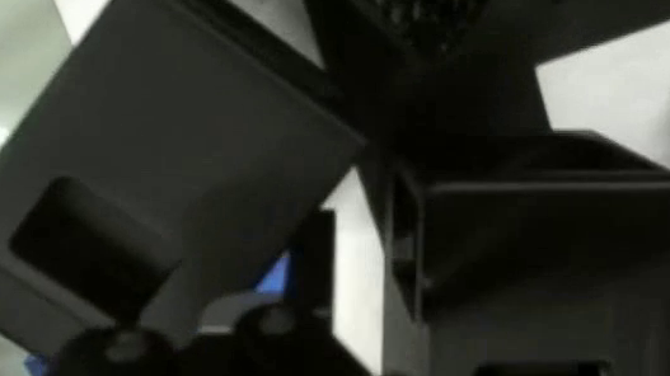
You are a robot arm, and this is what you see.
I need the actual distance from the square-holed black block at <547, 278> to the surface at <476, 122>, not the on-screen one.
It's about 4.8 cm.
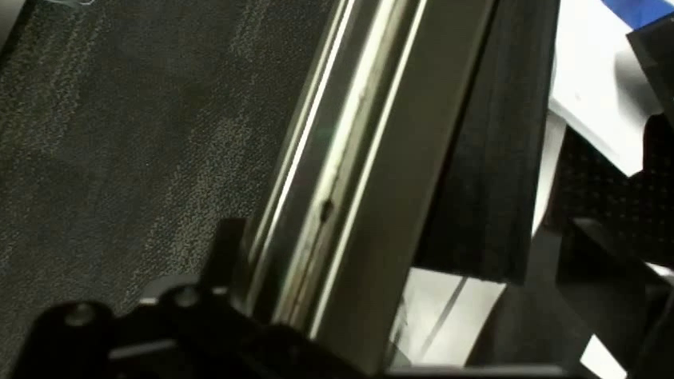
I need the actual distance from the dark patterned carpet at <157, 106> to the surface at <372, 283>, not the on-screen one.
It's about 79.3 cm.
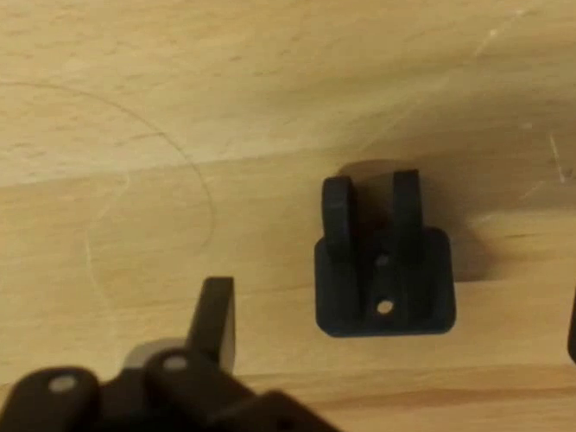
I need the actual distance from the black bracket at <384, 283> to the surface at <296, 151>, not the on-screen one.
It's about 4.6 cm.
